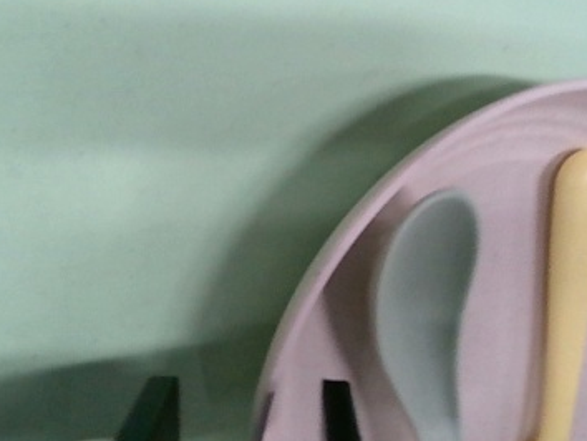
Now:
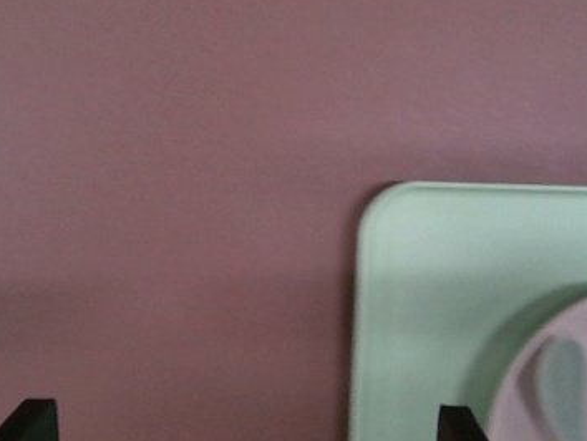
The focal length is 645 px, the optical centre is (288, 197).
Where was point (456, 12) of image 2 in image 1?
out of view
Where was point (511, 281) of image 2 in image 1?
[326, 54]
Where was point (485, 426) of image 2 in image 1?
[251, 398]
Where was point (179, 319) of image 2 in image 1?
out of view
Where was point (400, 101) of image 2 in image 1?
out of view
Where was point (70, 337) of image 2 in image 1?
out of view
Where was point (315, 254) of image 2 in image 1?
out of view
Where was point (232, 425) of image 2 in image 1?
out of view
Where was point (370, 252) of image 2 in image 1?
out of view
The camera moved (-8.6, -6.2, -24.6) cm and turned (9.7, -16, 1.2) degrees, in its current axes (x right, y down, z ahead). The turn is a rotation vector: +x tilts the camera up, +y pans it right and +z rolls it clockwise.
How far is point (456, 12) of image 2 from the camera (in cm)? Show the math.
Match in image 1: out of view, so can't triangulate
Depth ≈ 38.7 cm
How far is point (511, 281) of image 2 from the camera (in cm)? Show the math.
Match in image 1: (326, 54)
Lens distortion: small
Corrected for the turn = (326, 54) rotated by (-9.7, 16, -1.2) degrees = (510, 159)
Parallax in y = 159 − 281 = -122 px
Pixels from centre = 159 − 197 = -38 px
Depth = (focal length × move down − pixels from centre × move ahead) ÷ parallax = (645 × (-6.2) − (-38) × (-24.6)) ÷ (-122) = (-3999 − 934.8) ÷ (-122) = -4933.8 ÷ (-122) = 40.4 cm
